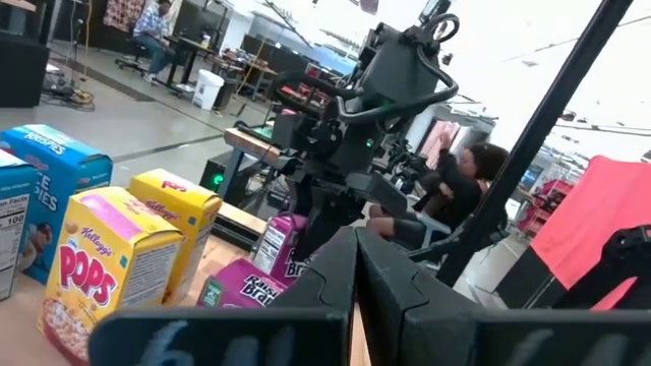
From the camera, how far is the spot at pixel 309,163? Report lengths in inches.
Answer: I'd say 13.9 in.
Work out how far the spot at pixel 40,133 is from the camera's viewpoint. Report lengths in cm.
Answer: 27.8 cm or so.
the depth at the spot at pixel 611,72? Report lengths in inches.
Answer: 149.4 in.
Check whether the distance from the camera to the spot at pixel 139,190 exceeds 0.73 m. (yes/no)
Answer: no
